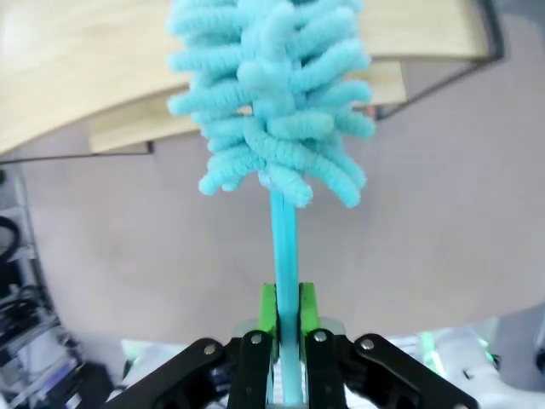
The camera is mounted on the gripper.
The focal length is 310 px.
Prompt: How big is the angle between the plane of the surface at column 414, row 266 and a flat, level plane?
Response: 0°

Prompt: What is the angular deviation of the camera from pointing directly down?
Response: 13°

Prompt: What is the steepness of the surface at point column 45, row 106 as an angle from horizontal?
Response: 1°

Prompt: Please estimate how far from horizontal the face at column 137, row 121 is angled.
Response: 1°

